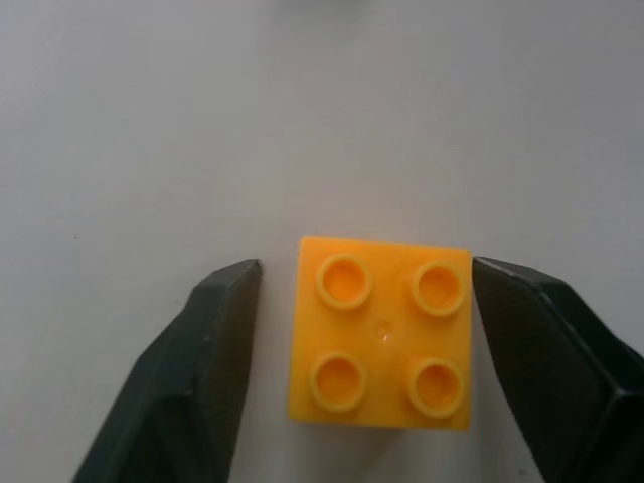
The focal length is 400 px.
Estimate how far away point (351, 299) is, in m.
0.080
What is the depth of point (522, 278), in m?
0.077
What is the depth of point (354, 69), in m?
0.113
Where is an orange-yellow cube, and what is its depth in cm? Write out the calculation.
Position in the image: (380, 351)
Edges: (378, 425), (389, 243)
Size in the image = sqrt((389 - 378)^2 + (425 - 243)^2) = 182 px
Actual size ≈ 3.6 cm
Distance = focal length * actual size / size in the image = 400 * 3.6 / 182 = 7.9 cm
